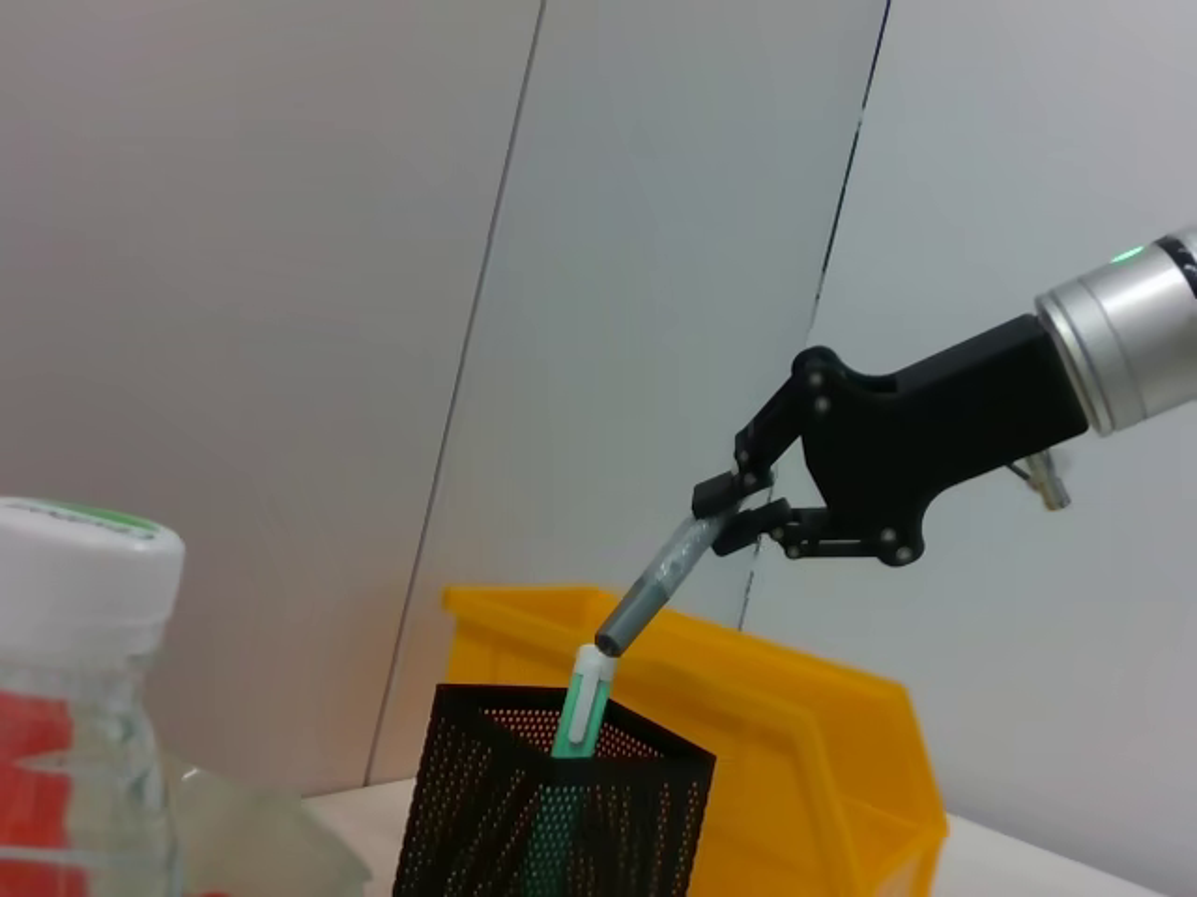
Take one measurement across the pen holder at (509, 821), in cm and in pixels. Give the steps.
Real size ≈ 9.9 cm
Edge pixels: (416, 791), (707, 791)
Apparent size = 707 - 416 = 291 px
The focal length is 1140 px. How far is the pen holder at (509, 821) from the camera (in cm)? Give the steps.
Depth = focal length · real size / apparent size = 1140 · 9.9 / 291 = 38.8 cm
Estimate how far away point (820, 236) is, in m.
0.91
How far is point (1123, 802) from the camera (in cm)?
78.8
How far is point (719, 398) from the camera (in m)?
0.83
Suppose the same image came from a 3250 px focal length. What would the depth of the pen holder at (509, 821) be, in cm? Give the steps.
Depth = focal length · real size / apparent size = 3250 · 9.9 / 291 = 110.6 cm
